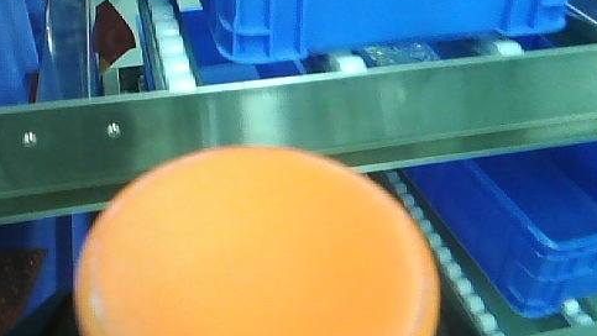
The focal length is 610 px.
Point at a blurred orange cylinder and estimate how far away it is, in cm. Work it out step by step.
Location: (256, 304)
Edge pixels: (76, 310), (439, 310)
Size in the image = 439 - 76 = 363 px
Actual size ~ 4.7 cm
Depth = focal length * actual size / size in the image = 610 * 4.7 / 363 = 7.9 cm
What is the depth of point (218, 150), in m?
0.099
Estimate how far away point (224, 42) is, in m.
0.537
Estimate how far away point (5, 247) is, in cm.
90.3
